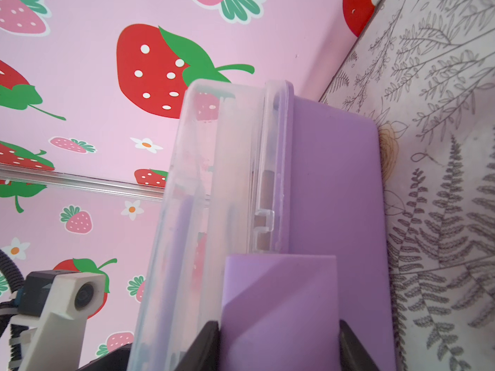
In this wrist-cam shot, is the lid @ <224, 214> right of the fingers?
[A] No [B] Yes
A
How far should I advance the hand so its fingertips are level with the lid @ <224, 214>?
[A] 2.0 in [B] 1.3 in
A
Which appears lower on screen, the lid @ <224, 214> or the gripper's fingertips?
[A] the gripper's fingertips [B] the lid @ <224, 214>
A
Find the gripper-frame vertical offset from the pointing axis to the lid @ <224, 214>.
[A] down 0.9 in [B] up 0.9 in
B
